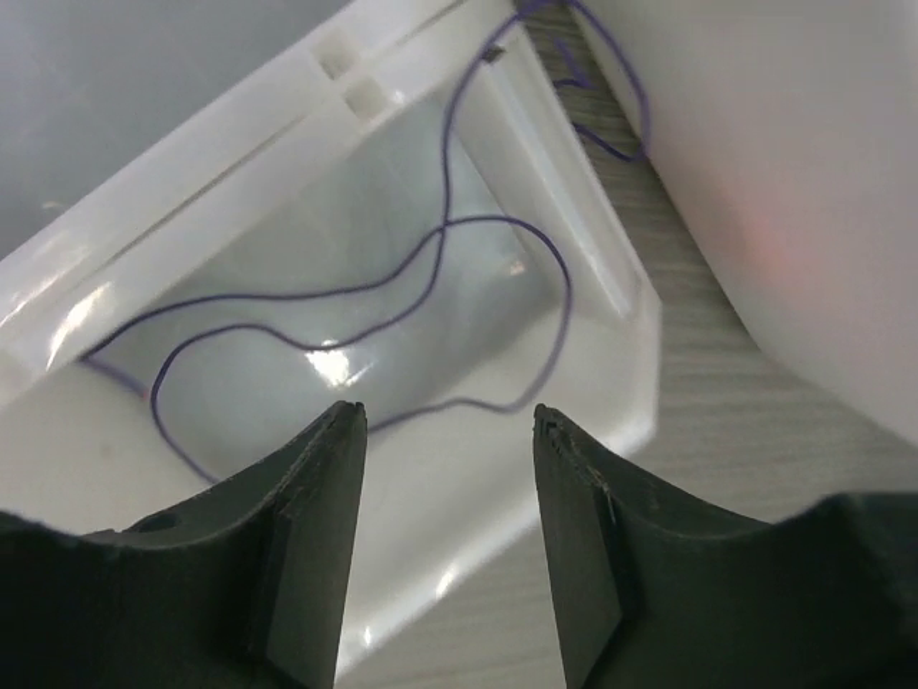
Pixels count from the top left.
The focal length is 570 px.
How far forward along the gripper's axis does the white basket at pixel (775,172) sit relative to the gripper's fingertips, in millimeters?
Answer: 32
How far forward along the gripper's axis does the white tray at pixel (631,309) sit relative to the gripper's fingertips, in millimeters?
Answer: 46
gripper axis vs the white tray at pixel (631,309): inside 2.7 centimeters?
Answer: No
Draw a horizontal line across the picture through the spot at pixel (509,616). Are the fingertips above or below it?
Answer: Above
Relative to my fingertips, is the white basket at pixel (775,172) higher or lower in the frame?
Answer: Higher
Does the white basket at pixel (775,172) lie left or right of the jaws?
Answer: right
